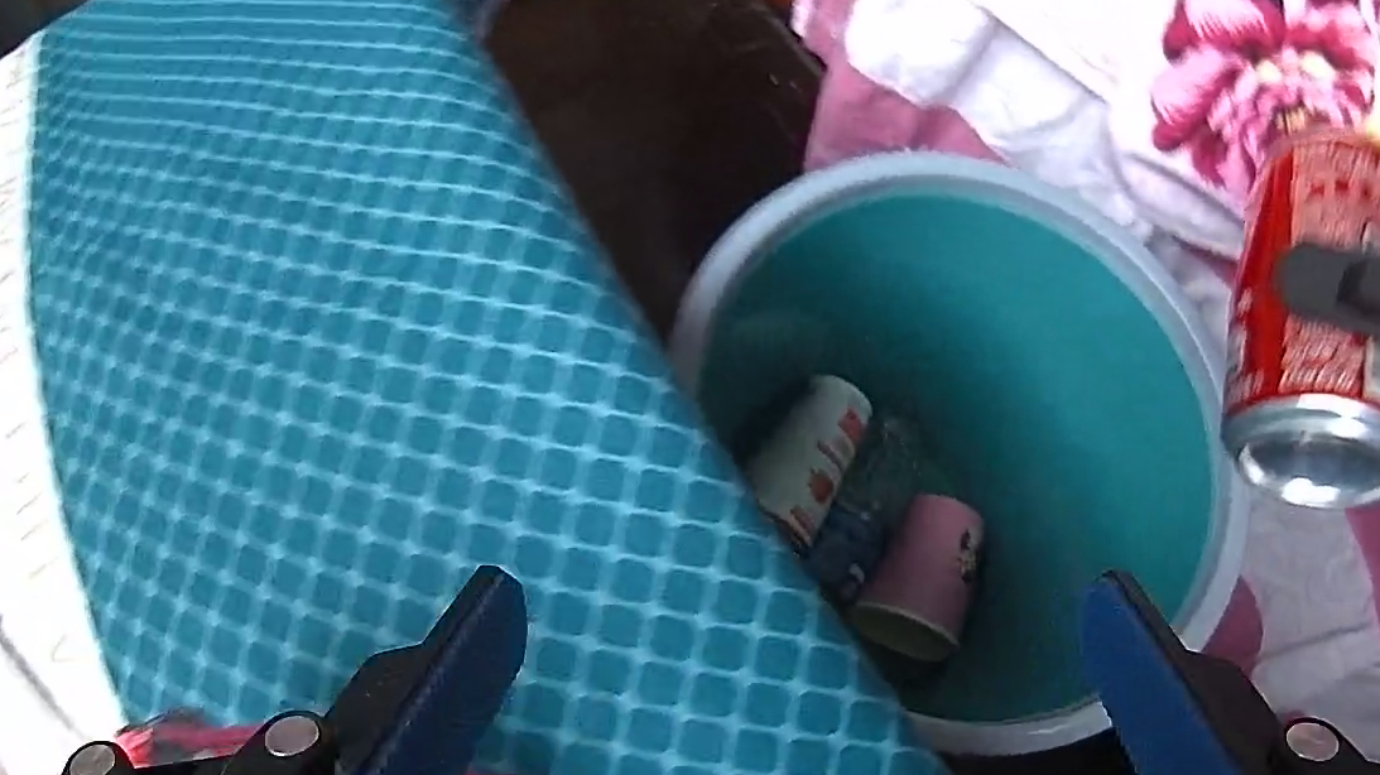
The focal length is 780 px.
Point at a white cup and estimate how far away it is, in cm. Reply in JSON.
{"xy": [821, 458], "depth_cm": 42.8}
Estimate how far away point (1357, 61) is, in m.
0.262
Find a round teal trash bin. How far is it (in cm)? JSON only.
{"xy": [1073, 301], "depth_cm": 35.5}
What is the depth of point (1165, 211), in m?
0.354
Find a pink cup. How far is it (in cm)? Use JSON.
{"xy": [928, 572], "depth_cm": 44.9}
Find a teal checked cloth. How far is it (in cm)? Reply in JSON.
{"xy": [316, 338], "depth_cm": 18.8}
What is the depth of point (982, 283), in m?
0.375
